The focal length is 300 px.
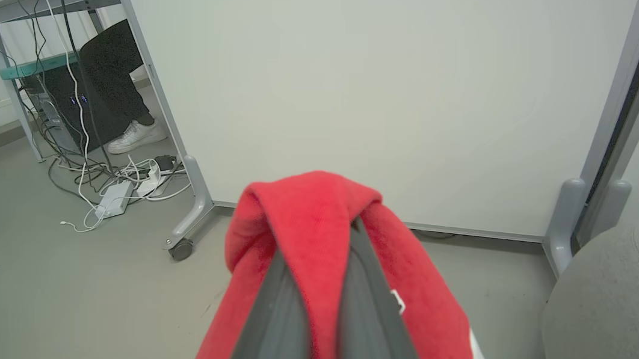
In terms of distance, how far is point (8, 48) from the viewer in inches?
53.70

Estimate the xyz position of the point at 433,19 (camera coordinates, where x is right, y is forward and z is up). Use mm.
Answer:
(201, 500, 283)

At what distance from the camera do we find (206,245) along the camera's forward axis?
90.7cm

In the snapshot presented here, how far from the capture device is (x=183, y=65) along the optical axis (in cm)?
71.8

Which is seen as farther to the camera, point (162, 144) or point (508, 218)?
point (162, 144)

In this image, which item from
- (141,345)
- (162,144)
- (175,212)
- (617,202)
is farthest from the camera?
(162,144)

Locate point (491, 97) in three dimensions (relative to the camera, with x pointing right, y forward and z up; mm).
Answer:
(325, 539, 157)

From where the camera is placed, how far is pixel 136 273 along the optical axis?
0.849 m

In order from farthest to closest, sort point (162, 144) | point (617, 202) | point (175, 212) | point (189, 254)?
1. point (162, 144)
2. point (175, 212)
3. point (189, 254)
4. point (617, 202)

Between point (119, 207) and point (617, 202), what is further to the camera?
point (119, 207)

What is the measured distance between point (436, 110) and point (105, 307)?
3.074 ft

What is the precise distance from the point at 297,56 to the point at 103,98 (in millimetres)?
1391

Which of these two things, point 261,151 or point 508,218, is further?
point 261,151

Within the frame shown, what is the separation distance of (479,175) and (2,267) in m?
1.460

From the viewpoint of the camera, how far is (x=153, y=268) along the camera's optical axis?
856mm

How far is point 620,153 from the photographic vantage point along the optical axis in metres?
0.519

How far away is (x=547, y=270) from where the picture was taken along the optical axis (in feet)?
2.246

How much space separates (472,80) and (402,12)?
180 millimetres

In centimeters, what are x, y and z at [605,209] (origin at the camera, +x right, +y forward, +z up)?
(60.1, 58.0, -6.4)

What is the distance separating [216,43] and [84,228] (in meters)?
0.890

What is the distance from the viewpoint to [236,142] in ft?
2.627

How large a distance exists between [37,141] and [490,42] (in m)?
2.352

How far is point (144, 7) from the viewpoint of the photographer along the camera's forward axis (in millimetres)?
663
